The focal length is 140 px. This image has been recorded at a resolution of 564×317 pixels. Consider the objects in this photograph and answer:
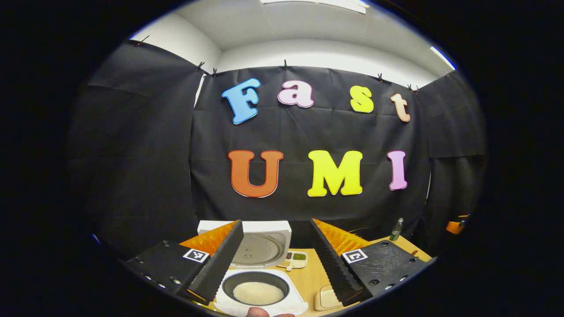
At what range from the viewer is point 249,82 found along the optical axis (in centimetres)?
77.3

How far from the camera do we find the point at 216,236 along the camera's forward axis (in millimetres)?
97

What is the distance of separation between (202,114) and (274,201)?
0.750 m

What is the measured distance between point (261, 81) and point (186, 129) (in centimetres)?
58.9

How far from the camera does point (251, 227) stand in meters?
0.268

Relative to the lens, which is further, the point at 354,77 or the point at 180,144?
the point at 354,77

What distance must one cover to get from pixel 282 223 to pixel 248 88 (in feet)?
2.903

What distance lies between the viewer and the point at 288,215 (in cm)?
71.7

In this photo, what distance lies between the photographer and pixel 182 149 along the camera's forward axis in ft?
2.130

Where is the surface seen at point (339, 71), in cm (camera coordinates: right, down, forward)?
(40.9, -71.8, 74.0)

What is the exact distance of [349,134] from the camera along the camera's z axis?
0.739 m

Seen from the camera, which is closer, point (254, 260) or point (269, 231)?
point (269, 231)

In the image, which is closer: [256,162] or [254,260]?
[254,260]

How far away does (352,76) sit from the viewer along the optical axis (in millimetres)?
730

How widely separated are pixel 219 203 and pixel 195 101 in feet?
2.541

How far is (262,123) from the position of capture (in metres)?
0.776

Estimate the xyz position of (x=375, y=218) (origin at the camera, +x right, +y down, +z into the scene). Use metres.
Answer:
(0.579, 0.402, 0.661)

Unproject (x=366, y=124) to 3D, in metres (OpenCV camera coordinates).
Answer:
(0.508, -0.251, 0.713)

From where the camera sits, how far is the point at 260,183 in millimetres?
750

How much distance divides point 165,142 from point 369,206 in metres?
1.206

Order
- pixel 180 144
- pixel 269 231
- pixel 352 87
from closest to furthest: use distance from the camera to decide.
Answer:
pixel 269 231 → pixel 180 144 → pixel 352 87

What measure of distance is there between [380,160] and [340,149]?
0.269 metres

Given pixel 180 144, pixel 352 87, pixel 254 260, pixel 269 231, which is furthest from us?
pixel 352 87
